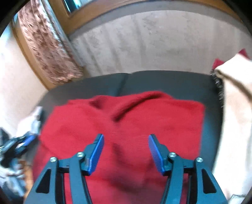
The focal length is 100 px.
In the real scene, the surface at 117,38 and the pale wall near 149,39 are separated by 17.2cm, point to point.
The surface at 131,57 is at a depth of 49.7cm.
The pale wall near 149,39 and the surface at 163,182 differ in depth, and the closer of them is the surface at 163,182.
Seen from the camera, the surface at 206,109 lies at a depth of 17.8cm.
Between the surface at 111,46 and the surface at 134,110, the nearer to the camera turns out to be the surface at 134,110.
Of the surface at 117,38 and the surface at 84,133, nearest the camera position is the surface at 84,133.
The straight-line distance between the surface at 131,57 and the surface at 163,182 is 56.9cm.
